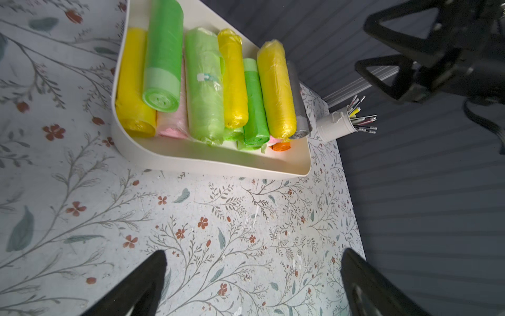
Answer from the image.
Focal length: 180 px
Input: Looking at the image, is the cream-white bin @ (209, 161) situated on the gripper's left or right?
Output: left
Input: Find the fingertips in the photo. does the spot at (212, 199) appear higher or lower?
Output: higher
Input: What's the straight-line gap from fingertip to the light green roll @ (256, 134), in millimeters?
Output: approximately 219 mm
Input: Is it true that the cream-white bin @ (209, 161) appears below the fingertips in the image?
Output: no
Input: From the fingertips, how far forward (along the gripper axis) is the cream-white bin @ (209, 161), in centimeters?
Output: approximately 12.8 cm
